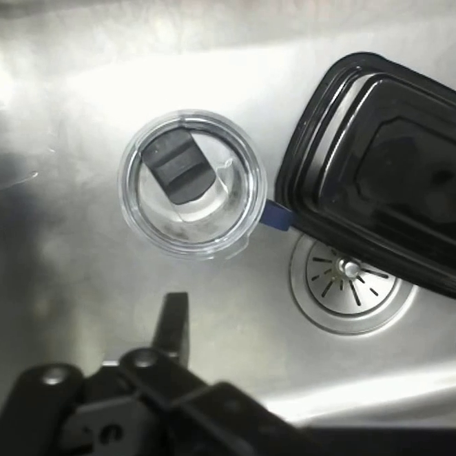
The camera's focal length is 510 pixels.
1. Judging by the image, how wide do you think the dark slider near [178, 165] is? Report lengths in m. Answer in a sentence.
Side to side, the width of the dark slider near [178, 165] is about 0.033 m.
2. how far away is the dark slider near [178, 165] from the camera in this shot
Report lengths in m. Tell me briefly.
The depth of the dark slider near [178, 165] is 0.298 m.
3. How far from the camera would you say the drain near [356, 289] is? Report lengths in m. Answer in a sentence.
By my estimate, the drain near [356, 289] is 0.446 m from the camera.
